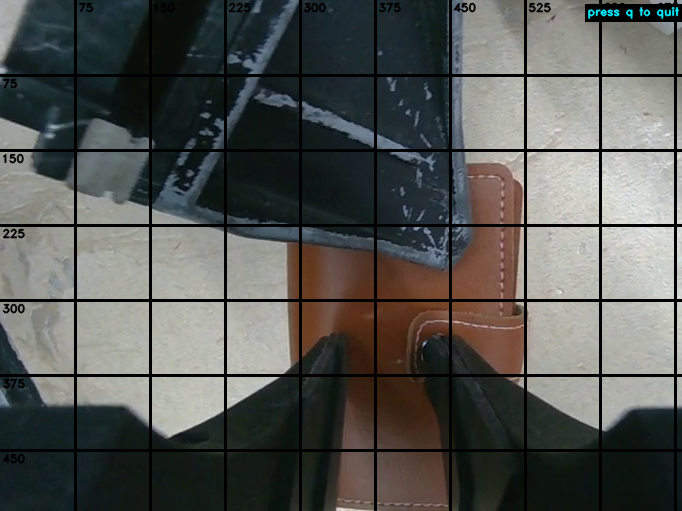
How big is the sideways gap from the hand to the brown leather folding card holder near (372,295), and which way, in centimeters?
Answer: 0.5 centimeters to the left
